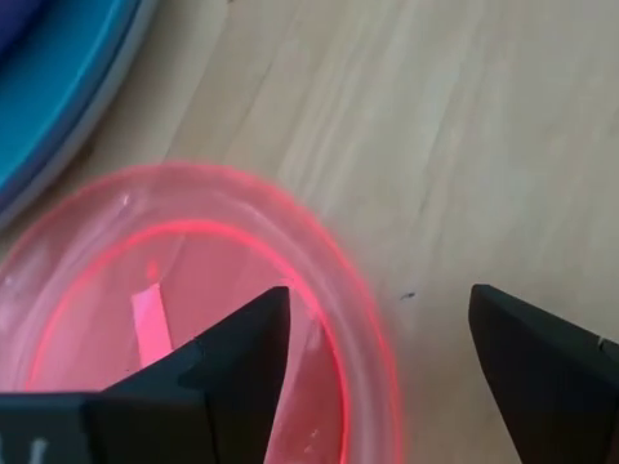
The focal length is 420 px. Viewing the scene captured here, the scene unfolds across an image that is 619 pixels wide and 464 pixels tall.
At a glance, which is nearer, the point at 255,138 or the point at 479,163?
the point at 479,163

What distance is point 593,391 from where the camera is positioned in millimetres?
59

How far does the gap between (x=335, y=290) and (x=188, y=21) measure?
0.129m

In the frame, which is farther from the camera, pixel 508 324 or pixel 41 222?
pixel 41 222

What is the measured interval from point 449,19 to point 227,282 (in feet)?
0.381

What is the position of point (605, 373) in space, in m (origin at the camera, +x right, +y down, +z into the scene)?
(0.044, 0.021, 0.058)

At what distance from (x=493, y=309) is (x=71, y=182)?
16.6 centimetres

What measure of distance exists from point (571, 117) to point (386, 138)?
0.183ft

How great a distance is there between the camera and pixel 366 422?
0.390ft

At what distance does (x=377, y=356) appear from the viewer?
4.80 inches

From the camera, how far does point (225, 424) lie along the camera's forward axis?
0.220 ft

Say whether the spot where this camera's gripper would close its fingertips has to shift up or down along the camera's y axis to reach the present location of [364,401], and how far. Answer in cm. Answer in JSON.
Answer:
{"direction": "down", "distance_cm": 2.9}

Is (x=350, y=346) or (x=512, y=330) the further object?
(x=350, y=346)

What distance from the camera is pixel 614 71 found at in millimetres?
117

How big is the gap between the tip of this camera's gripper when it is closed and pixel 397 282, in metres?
0.019

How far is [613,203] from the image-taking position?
4.32 inches

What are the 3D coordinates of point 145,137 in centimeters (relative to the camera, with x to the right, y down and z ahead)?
(-6.4, -3.7, 16.9)

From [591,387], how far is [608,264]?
6.3 centimetres

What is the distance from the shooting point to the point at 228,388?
0.221 feet

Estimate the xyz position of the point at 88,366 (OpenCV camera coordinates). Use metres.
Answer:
(-0.078, 0.048, 0.153)

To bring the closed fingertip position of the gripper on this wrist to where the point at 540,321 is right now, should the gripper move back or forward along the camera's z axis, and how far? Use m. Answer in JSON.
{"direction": "back", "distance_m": 0.030}

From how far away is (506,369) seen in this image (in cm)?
8.4

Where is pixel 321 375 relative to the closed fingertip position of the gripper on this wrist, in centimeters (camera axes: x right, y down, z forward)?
(-1.4, 2.3, 1.7)

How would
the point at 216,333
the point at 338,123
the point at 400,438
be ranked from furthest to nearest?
the point at 338,123, the point at 400,438, the point at 216,333

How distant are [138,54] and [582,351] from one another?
18.9 cm

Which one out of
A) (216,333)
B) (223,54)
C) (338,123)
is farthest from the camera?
(223,54)

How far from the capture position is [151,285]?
15.1cm
